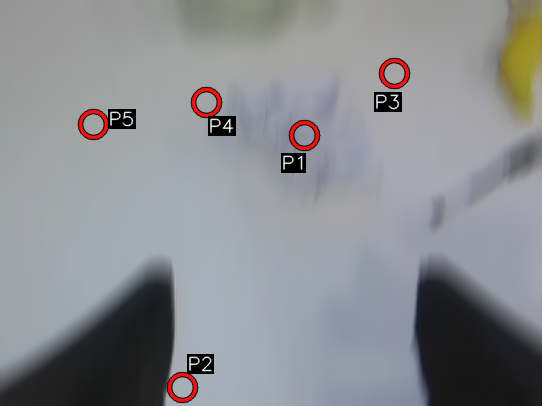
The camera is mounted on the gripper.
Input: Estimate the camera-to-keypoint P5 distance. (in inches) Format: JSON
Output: {"estimate_in": 18.9}
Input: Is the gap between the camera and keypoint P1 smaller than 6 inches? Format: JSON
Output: {"estimate": false}
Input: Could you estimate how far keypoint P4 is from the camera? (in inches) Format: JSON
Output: {"estimate_in": 19.3}
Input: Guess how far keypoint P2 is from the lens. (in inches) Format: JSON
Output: {"estimate_in": 14.5}
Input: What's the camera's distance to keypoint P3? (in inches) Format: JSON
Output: {"estimate_in": 19.7}
